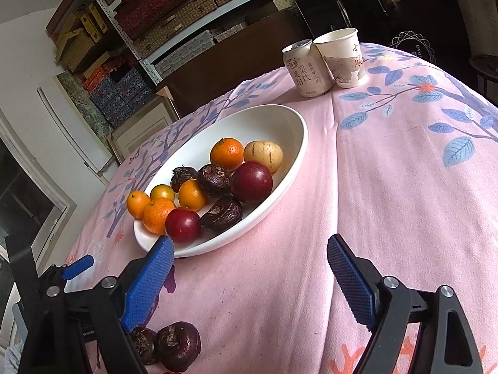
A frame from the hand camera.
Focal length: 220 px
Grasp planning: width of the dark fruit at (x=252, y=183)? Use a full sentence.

From the image, the width of the dark fruit at (x=252, y=183) is estimated at 4cm.

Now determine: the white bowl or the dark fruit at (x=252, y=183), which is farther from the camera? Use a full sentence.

Comparing the white bowl with the dark fruit at (x=252, y=183), the object at greater depth is the white bowl.

